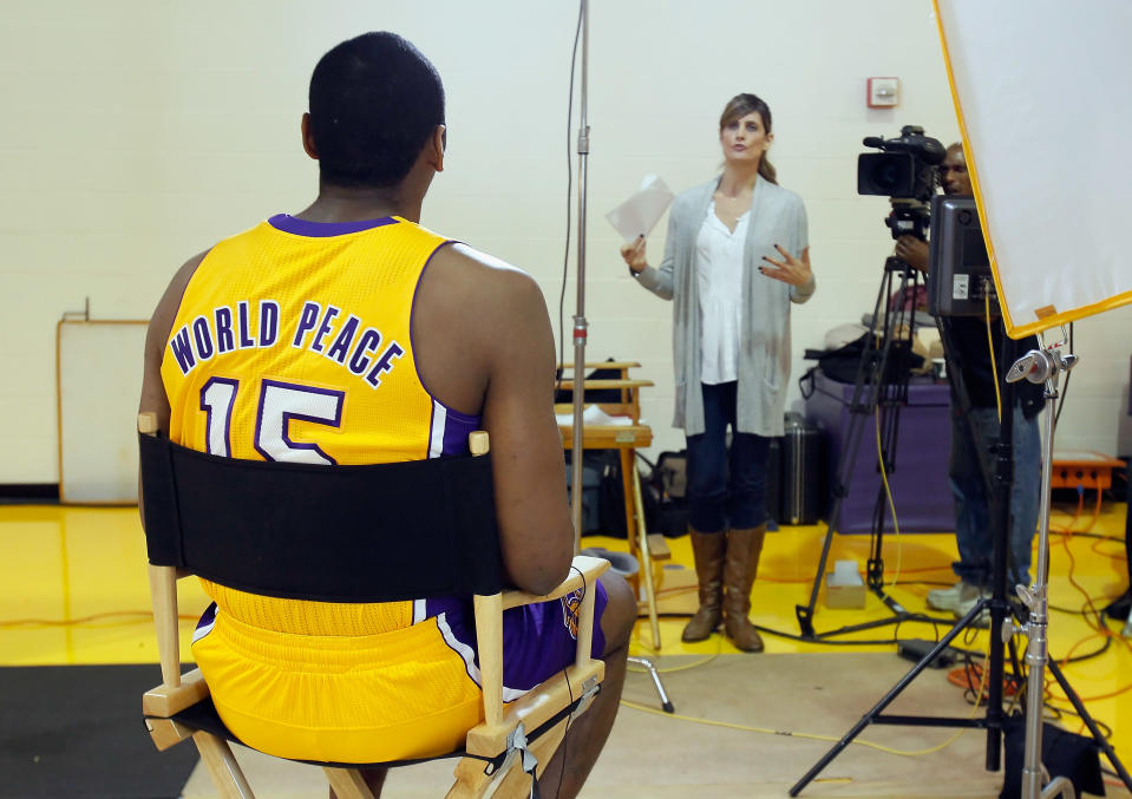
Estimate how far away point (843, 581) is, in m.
3.590
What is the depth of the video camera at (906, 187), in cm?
288.9
